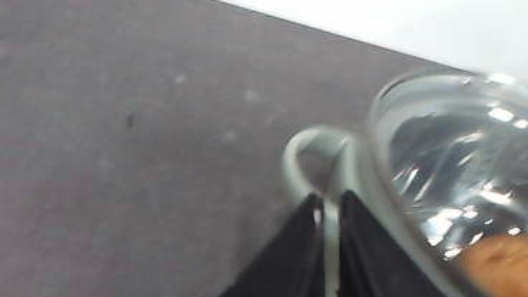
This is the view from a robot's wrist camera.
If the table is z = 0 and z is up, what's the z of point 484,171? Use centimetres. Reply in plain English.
Its height is 9.7 centimeters.

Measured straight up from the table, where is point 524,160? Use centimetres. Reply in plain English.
It's 10.8 centimeters up.

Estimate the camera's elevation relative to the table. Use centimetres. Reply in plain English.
It's 28.7 centimeters up.

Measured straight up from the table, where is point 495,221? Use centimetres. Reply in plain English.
It's 7.0 centimeters up.

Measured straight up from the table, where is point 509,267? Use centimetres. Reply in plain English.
Its height is 9.3 centimeters.

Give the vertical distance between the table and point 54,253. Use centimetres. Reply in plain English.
It's 0.0 centimeters up.

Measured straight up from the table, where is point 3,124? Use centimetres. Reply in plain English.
It's 0.0 centimeters up.

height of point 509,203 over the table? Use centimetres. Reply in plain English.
Its height is 8.1 centimeters.

